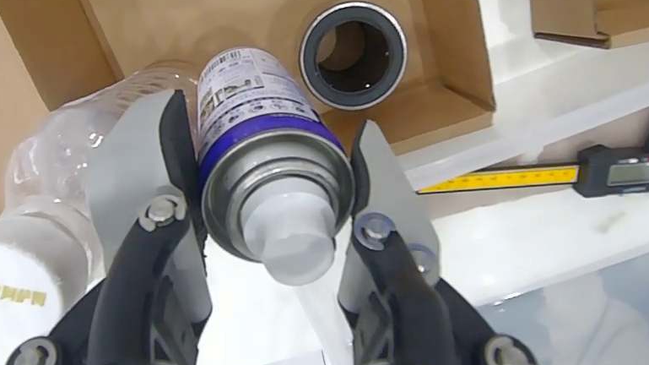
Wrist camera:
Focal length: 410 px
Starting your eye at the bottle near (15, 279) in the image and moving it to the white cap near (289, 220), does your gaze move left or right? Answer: right
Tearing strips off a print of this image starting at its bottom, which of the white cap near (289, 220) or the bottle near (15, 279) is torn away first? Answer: the bottle
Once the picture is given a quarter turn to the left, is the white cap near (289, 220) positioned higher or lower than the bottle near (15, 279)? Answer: higher
